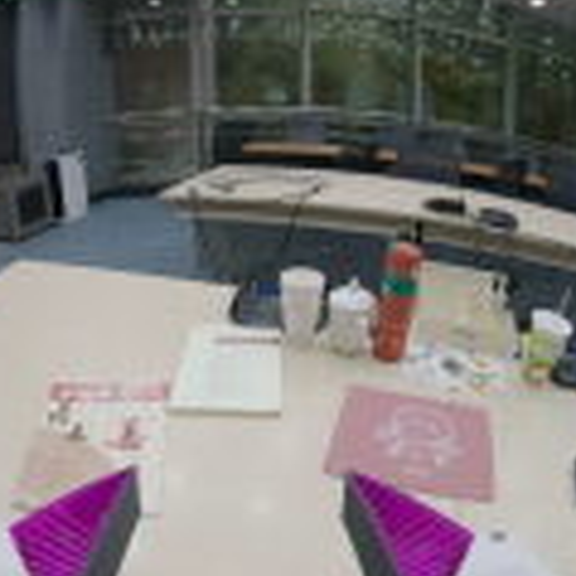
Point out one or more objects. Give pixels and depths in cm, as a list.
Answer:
- green cup (534,346): 69.9 cm
- red can (399,278): 72.9 cm
- pink mouse mat (409,433): 61.8 cm
- pink-and-white booklet (104,409): 62.8 cm
- pale table (234,505): 48.7 cm

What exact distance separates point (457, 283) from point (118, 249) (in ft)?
9.990

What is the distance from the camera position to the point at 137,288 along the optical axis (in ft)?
3.480

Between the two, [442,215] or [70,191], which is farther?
[70,191]

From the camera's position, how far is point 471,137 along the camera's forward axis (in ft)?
15.756

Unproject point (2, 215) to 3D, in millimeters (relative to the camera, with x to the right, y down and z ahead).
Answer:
(-2809, -785, 3488)

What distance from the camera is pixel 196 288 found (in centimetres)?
106.2

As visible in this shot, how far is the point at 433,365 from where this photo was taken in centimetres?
78.8

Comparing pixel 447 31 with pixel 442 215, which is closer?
pixel 442 215

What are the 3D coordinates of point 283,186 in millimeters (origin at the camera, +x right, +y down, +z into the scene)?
(-18, -536, 2192)

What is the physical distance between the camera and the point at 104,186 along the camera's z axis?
5.117m

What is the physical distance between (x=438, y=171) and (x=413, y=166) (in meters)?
0.170

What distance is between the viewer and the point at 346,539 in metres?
0.445

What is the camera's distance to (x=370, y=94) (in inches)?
191.45

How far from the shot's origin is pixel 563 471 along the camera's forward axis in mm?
522

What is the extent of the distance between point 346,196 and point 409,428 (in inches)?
62.32

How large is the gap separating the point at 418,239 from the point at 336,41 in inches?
157.14

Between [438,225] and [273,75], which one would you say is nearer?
[438,225]
